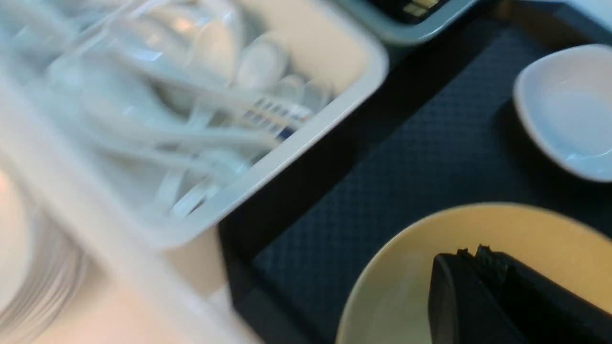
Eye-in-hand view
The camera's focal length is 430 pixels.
Q: Estimate the camera's range to the surface at (399, 88). In centimetres, please.
A: It's roughly 41.8 centimetres from the lens.
Q: Estimate the real-world distance between the surface at (375, 232) and the surface at (531, 162). In centimetres, please.
A: About 16.2 centimetres, straight-line.
Q: From the camera's point of view, which is nearer: the surface at (443, 282) or the surface at (269, 286)?
A: Looks like the surface at (443, 282).
Q: I'm checking: the surface at (46, 226) further than 50 centimetres from the camera?
A: No.
Q: Can you estimate how far the surface at (569, 76) is from the surface at (443, 282) (centimetres)?
A: About 39.4 centimetres, straight-line.
